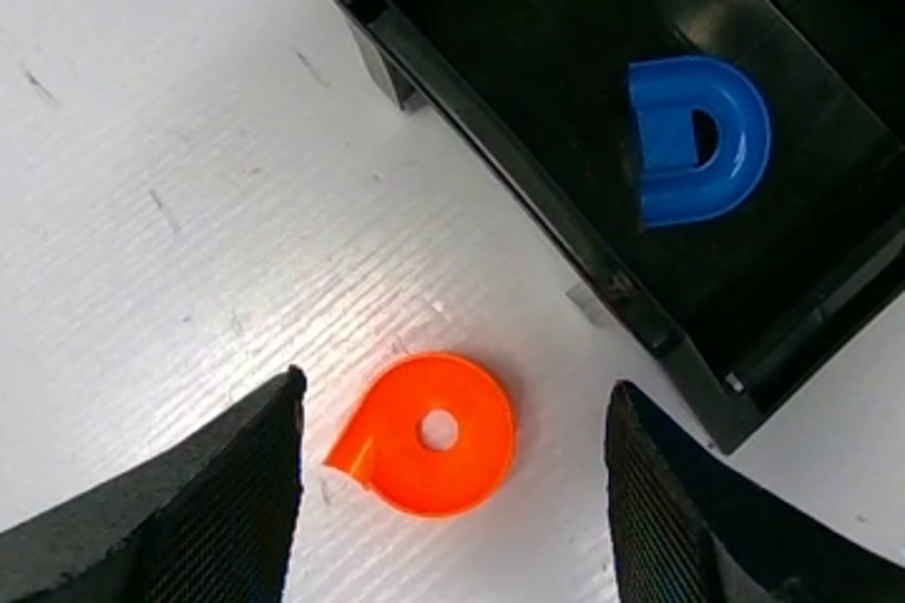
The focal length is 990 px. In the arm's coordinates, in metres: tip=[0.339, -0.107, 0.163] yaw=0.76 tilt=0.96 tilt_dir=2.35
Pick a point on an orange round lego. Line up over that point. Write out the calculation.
Orange round lego: at (431, 433)
Spot straight below the gripper: (487, 377)
Error right in the image ≈ -0.018 m
Error up in the image ≈ -0.017 m
Image right, in the arm's axes = (cos(yaw), sin(yaw)) = (cos(0.76), sin(0.76)) = (0.725, 0.689)
Image up, in the arm's axes = (-sin(yaw), cos(yaw)) = (-0.689, 0.725)
Move = error right * image right + error up * image up = -0.018 * (0.725, 0.689) + (-0.017) * (-0.689, 0.725) = (-0.001, -0.025) m
Target = tip + move = (0.339, -0.107) + (-0.001, -0.025) = (0.338, -0.132) m
Distance to move = sqrt((-0.001)^2 + (-0.025)^2) = 0.025 m
Lined up to begin with (within 0.02 m)? 0.025 >= 0.02, so no
